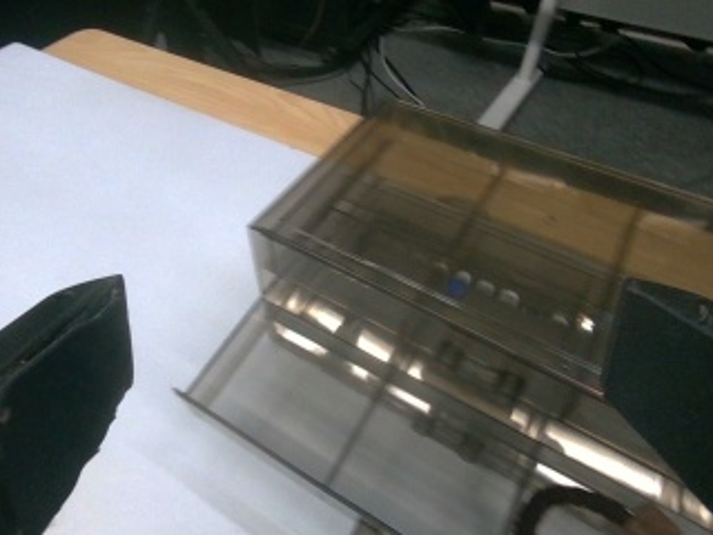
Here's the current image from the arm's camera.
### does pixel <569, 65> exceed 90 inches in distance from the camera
No.

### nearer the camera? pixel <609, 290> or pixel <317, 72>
pixel <609, 290>

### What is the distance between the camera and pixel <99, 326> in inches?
2.8

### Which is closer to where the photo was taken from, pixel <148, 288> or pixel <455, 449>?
pixel <455, 449>

